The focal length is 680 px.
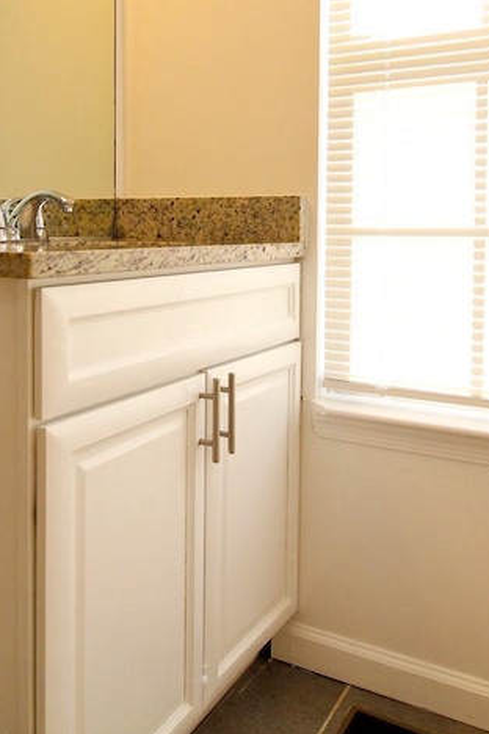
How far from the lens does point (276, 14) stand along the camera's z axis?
4.82 ft

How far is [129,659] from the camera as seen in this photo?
1.11 meters

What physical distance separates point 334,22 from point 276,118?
0.25 m

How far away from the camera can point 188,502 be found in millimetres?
1203

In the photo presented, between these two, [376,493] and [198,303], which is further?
[376,493]

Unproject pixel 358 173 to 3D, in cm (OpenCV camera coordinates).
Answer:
(25, -44, 147)

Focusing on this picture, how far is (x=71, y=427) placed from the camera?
927mm

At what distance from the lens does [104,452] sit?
1000 millimetres

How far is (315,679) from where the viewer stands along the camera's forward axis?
5.48 feet

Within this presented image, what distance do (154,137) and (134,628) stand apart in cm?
115

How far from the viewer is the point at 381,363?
4.96 feet

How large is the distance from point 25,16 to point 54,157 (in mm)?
331

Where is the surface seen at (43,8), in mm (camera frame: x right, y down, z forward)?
(-484, -860, 1519)

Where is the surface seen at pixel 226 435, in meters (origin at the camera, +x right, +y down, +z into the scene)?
(-0.03, 0.11, 1.28)

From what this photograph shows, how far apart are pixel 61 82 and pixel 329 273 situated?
0.81 metres

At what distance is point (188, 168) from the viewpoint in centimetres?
165

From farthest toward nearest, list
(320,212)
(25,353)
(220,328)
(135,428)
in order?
(320,212) → (220,328) → (135,428) → (25,353)

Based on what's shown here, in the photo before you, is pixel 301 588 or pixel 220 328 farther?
pixel 301 588

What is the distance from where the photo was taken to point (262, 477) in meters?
1.45

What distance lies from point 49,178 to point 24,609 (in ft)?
3.40

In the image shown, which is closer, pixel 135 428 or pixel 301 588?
pixel 135 428

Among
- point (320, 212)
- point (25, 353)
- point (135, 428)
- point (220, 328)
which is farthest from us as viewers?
point (320, 212)

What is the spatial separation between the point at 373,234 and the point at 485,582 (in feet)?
2.47
